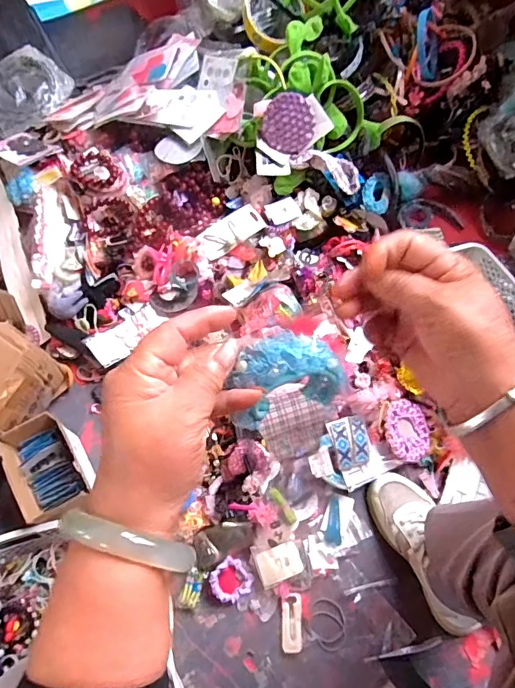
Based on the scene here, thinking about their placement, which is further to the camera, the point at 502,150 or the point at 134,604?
the point at 502,150

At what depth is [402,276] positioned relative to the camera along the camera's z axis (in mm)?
293

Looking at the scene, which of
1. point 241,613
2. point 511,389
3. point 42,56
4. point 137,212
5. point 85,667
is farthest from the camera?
point 42,56

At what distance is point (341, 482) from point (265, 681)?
0.30 meters

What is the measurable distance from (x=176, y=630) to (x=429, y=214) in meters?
0.93

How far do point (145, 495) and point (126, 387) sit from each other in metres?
0.06

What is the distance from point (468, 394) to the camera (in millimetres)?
280

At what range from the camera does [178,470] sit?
0.777 feet

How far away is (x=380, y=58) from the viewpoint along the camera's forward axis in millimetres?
998

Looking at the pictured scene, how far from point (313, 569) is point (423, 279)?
573mm

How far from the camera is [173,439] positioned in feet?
0.78

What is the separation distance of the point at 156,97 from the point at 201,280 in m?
0.40

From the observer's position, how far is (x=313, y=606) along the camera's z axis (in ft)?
2.32

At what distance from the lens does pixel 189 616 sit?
2.288 feet

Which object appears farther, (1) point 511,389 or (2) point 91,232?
(2) point 91,232

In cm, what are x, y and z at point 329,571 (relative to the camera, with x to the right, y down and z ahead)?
(11.1, 35.1, 72.5)

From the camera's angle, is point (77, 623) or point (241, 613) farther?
point (241, 613)

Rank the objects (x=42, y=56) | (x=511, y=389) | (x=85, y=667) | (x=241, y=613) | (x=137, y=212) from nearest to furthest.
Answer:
(x=85, y=667)
(x=511, y=389)
(x=241, y=613)
(x=137, y=212)
(x=42, y=56)

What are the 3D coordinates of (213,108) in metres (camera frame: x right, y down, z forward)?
(-0.085, -0.460, 0.929)

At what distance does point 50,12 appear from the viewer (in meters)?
1.05

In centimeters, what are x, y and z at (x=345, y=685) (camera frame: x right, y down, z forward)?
(12.4, 48.2, 66.0)

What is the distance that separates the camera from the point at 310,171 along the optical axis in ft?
3.21

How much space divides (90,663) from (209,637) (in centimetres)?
55.0
